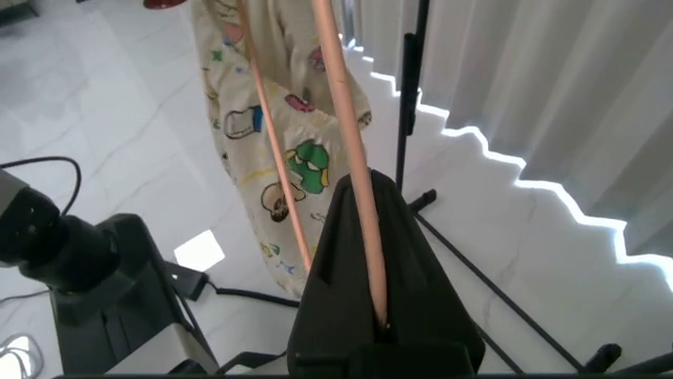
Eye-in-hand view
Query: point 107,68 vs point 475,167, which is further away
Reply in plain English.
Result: Probably point 107,68.
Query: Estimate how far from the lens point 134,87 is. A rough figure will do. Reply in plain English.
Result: I'd estimate 1.9 meters.
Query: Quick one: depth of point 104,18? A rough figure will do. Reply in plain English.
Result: 2.5 meters from the camera.
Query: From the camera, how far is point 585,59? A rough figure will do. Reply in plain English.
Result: 1.0 meters from the camera.
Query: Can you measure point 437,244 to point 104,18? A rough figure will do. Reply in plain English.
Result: About 2.9 meters, straight-line.
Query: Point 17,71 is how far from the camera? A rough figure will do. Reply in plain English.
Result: 2.3 meters or so.
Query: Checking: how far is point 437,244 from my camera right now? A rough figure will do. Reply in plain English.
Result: Maybe 1.2 meters.
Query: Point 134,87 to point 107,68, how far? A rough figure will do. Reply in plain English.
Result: Roughly 0.4 meters.
